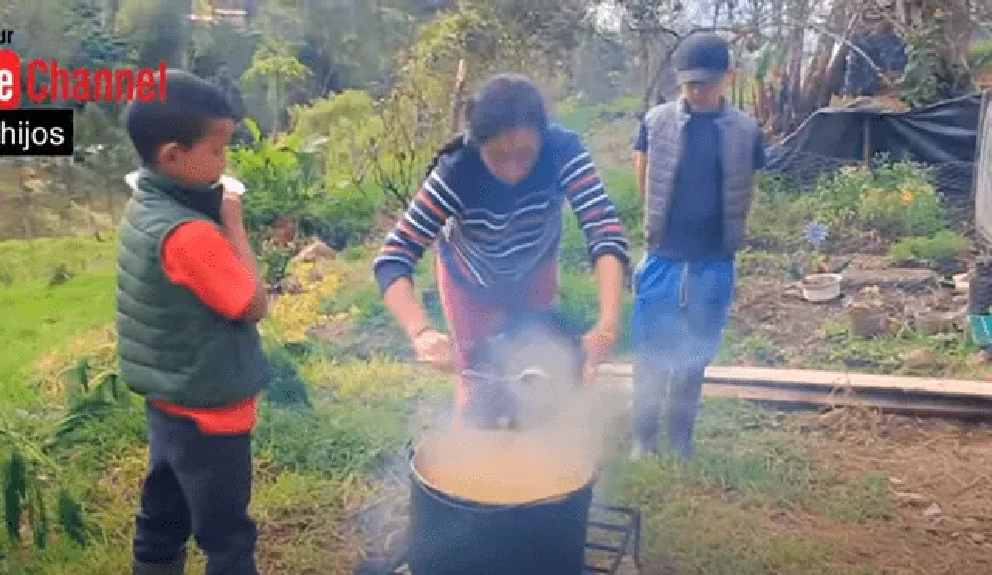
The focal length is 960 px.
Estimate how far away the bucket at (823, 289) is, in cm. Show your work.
Edges: (801, 287), (841, 287)
Physical span ~ 31.1 cm
Span in the image = 841 - 801 = 40 px
Distance = focal length * physical span / span in the image = 960 * 31.1 / 40 = 746.4 cm
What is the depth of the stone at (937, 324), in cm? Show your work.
Edges: (914, 322), (960, 318)
Physical span ~ 30.6 cm
Span in the image = sqrt((960 - 914)**2 + (322 - 318)**2) = 46 px
Distance = focal length * physical span / span in the image = 960 * 30.6 / 46 = 638.6 cm
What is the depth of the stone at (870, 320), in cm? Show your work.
Edges: (849, 321), (887, 321)
Physical span ~ 25.2 cm
Span in the image = 887 - 849 = 38 px
Distance = focal length * physical span / span in the image = 960 * 25.2 / 38 = 636.6 cm
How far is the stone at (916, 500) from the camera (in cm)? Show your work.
Edges: (895, 495), (931, 503)
Physical span ~ 15.7 cm
Span in the image = sqrt((931 - 895)**2 + (503 - 495)**2) = 37 px
Distance = focal length * physical span / span in the image = 960 * 15.7 / 37 = 407.4 cm
